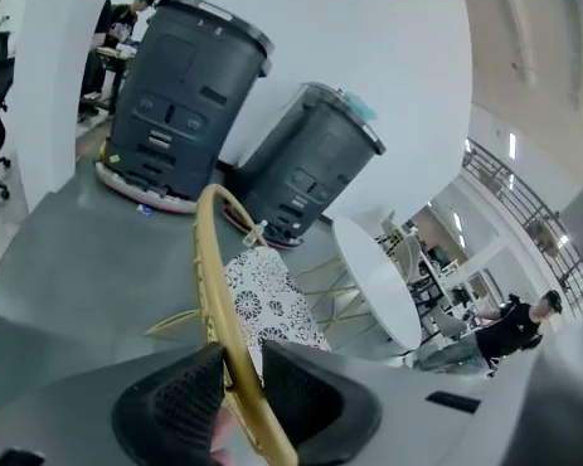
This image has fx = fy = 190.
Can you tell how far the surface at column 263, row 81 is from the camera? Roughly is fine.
about 136 cm

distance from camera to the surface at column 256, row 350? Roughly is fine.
about 36 cm

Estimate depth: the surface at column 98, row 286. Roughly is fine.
about 48 cm

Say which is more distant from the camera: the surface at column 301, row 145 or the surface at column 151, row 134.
the surface at column 301, row 145

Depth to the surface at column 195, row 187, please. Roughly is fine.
about 97 cm

